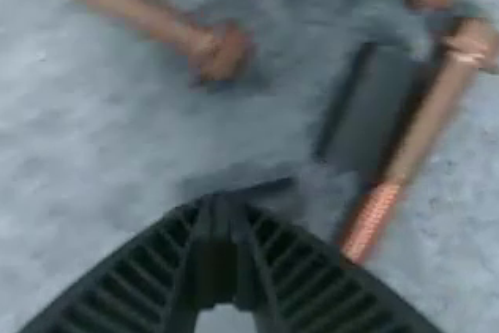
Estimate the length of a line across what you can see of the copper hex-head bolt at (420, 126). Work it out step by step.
Physical size: about 6.6 cm
Edge pixels: (347, 230), (491, 26)
Apparent size = sqrt((491 - 347)^2 + (230 - 26)^2) = 250 px
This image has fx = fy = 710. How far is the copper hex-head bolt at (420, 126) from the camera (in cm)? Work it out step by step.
Distance = focal length * physical size / apparent size = 710 * 6.6 / 250 = 18.7 cm
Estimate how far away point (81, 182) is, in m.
0.198
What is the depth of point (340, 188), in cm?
19.8
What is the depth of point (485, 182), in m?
0.198
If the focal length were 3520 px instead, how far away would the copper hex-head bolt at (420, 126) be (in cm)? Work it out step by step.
Distance = focal length * physical size / apparent size = 3520 * 6.6 / 250 = 92.9 cm
